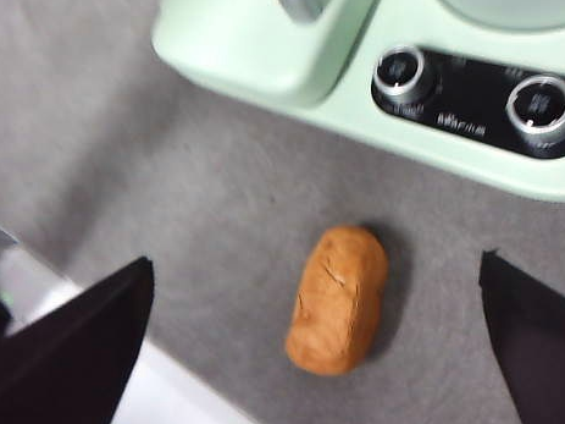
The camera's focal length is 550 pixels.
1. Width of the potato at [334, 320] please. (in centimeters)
5.4 cm
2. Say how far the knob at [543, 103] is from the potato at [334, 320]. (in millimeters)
172 mm
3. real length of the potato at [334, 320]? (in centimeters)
9.2 cm
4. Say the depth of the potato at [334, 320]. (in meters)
0.330 m
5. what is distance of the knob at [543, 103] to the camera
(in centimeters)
28.7 cm
